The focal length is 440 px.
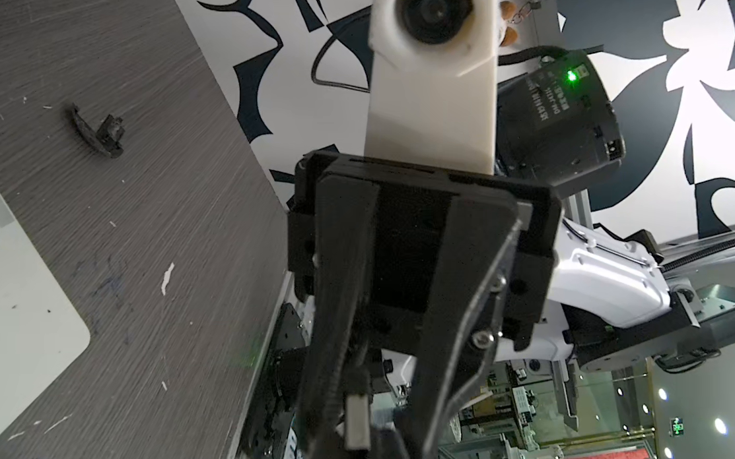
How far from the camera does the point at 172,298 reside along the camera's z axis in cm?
41.9

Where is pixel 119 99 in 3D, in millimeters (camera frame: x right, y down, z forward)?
(-242, -119, 415)

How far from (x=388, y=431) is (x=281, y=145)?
2.275ft

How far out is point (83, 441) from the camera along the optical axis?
0.304 meters

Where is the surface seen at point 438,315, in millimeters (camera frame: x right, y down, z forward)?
(18, 20, 115)

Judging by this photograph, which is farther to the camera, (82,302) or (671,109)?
(671,109)

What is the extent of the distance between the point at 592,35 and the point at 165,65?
0.563 metres

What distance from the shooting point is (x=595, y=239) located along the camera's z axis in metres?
0.369

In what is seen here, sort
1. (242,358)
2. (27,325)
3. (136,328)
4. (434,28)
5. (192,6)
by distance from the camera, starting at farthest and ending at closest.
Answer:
(192,6)
(242,358)
(136,328)
(27,325)
(434,28)

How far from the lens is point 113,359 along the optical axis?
0.342 metres

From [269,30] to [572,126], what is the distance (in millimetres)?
559

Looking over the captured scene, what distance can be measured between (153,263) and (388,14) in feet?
1.202

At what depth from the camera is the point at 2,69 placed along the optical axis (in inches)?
12.06

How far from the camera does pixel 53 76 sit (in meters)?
0.348

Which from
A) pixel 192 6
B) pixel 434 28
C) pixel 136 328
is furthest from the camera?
pixel 192 6

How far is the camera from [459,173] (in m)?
0.156

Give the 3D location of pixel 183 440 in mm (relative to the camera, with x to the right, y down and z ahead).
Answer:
(-163, 174, 393)

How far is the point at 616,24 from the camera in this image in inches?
23.84

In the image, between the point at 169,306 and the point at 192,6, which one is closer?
the point at 169,306

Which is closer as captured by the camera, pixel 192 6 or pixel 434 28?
pixel 434 28

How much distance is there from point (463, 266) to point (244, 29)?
0.640 metres

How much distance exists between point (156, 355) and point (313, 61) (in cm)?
45.9

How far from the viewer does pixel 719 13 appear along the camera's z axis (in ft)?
1.934
